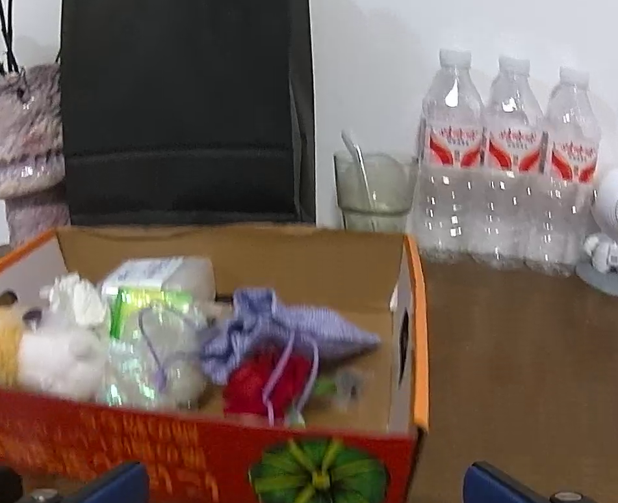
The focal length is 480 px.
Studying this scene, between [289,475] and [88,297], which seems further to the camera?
[88,297]

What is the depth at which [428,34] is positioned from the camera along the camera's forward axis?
18.57 inches

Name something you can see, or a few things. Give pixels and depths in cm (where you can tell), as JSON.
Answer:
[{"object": "glass", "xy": [372, 194]}, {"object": "shiny clear bag", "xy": [151, 364]}, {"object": "black paper bag", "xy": [184, 97], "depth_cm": 42.9}, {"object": "green packet", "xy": [141, 305]}, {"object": "white tissue pack", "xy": [158, 272], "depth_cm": 37.2}, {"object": "lilac drawstring pouch", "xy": [268, 331], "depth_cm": 23.8}]

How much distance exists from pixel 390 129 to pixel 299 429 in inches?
16.31

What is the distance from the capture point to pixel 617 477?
0.217m

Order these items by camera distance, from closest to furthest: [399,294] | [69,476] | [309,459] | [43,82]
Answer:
[309,459]
[69,476]
[399,294]
[43,82]

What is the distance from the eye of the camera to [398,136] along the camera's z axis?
1.711 ft

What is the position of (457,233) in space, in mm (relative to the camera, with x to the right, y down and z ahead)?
(158, -22, 501)

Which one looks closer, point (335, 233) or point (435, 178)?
point (335, 233)

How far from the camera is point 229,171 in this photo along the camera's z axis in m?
0.441

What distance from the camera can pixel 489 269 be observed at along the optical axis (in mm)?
494

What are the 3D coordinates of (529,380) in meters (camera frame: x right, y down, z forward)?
(0.158, 0.086, 0.310)

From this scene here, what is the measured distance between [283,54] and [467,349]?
11.14 inches

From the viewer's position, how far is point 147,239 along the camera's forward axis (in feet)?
1.344

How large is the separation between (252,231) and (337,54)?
0.791 feet

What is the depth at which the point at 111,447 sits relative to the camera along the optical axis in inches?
7.60

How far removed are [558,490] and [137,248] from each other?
0.375 meters

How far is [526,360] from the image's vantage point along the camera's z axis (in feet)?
1.093
